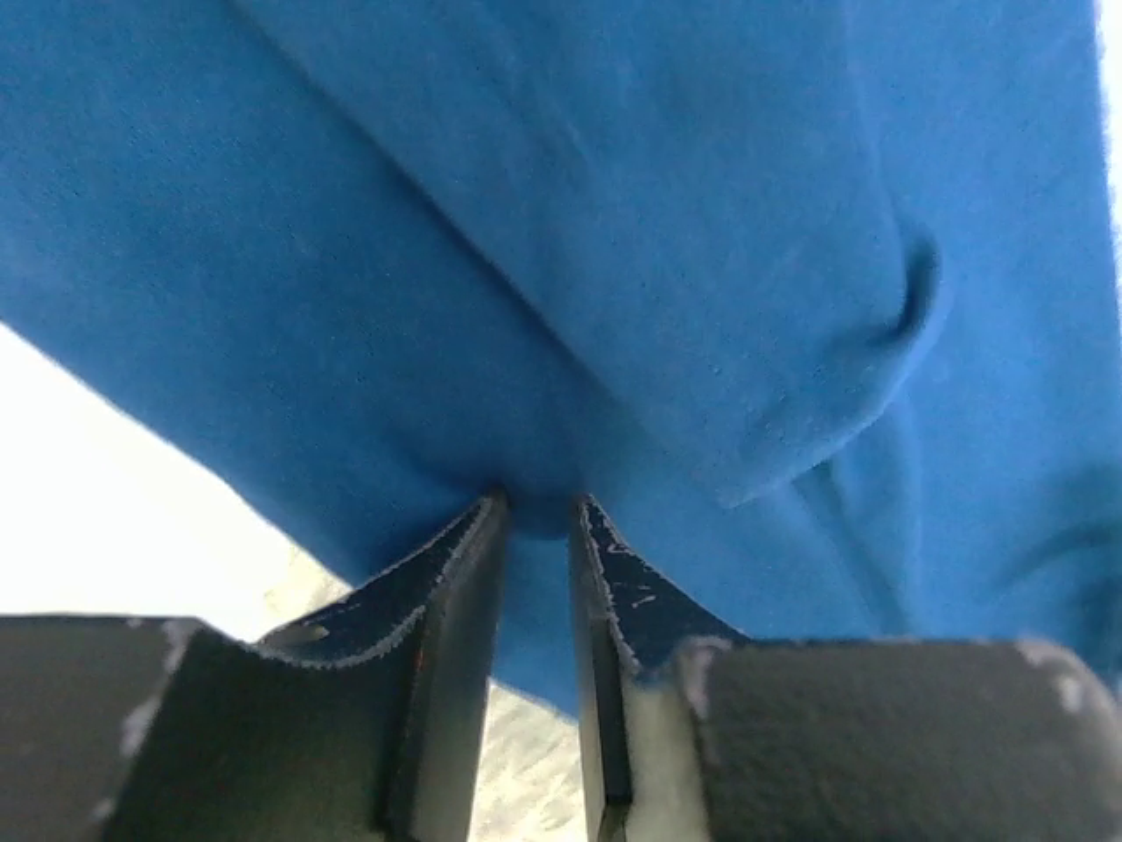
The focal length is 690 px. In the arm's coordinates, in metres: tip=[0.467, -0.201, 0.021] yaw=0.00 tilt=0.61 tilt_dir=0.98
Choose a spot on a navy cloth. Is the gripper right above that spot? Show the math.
Navy cloth: at (745, 271)
Spot straight below the gripper: (531, 507)
Error right in the image ≈ 0.042 m
Error up in the image ≈ 0.051 m
Image right, in the arm's axes = (cos(yaw), sin(yaw)) = (cos(0.00), sin(0.00)) = (1.000, 0.000)
Image up, in the arm's axes = (-sin(yaw), cos(yaw)) = (0.000, 1.000)
Move = error right · image right + error up · image up = 0.042 · (1.000, 0.000) + 0.051 · (0.000, 1.000) = (0.042, 0.051) m
New position = tip + move = (0.467, -0.201) + (0.042, 0.051) = (0.509, -0.150) m
Distance to move = √(0.042² + 0.051²) = 0.066 m
Lined up (within 0.02 m)? 0.066 ≥ 0.02, so no
